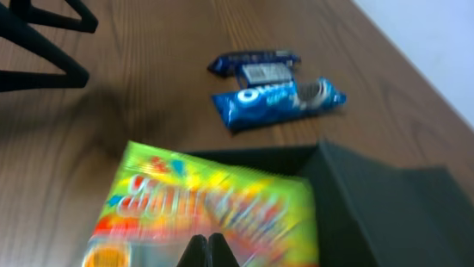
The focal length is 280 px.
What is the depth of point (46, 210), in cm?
27.3
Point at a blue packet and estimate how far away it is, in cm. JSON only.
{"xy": [266, 104], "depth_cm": 35.1}
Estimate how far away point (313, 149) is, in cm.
26.8
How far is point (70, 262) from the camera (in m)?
0.250
